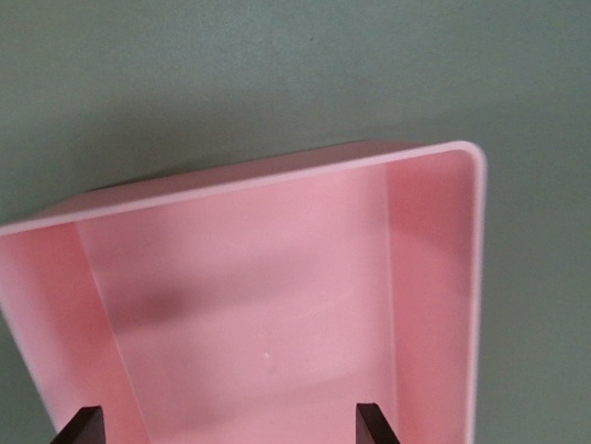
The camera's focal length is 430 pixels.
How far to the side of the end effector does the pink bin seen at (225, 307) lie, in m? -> 0.012 left
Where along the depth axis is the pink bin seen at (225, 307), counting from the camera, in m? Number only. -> 0.316
